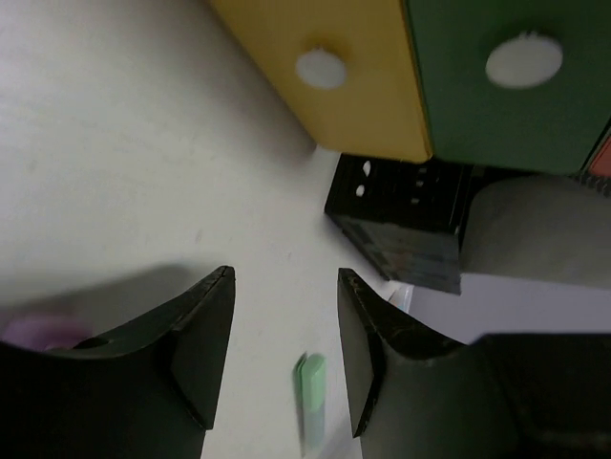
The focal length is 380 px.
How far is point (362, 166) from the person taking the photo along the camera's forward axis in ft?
0.929

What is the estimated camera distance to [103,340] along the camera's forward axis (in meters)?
0.075

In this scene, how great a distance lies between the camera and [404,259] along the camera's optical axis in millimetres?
364

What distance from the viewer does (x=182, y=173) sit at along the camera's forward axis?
0.153m

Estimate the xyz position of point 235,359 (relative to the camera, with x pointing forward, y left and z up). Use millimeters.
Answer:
(212, 36, -71)

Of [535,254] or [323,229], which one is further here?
[535,254]

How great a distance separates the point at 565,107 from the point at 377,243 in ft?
0.661

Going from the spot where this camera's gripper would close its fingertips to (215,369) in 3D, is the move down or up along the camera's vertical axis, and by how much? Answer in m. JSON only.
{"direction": "down", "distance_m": 0.026}

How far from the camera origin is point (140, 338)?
3.05 inches

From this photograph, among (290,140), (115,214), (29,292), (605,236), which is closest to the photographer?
(29,292)

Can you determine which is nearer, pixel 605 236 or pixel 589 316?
pixel 605 236

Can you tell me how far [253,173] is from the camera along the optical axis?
0.196 metres

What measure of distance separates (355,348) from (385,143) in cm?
13.9

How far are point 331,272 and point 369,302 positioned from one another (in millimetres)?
220

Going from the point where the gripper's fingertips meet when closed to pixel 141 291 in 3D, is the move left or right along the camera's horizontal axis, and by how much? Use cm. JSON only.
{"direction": "left", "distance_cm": 5.5}

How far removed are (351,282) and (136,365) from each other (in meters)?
0.075

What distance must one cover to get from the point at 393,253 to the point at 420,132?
0.604 ft

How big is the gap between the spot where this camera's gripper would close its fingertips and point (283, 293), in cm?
10.3

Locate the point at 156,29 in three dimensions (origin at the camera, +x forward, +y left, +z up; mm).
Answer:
(129, 50, 71)

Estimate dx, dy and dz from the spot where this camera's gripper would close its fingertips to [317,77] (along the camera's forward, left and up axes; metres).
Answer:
(0.008, -0.013, 0.082)

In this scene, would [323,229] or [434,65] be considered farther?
[323,229]

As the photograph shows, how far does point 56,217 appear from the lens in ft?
0.365

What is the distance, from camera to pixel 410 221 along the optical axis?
258mm

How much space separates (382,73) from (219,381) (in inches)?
5.12

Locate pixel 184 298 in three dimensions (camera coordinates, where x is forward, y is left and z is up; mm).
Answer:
(106, 32, -19)

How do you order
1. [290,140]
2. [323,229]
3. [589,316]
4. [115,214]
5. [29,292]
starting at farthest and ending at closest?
[589,316] → [323,229] → [290,140] → [115,214] → [29,292]

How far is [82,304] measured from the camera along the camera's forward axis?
124 millimetres
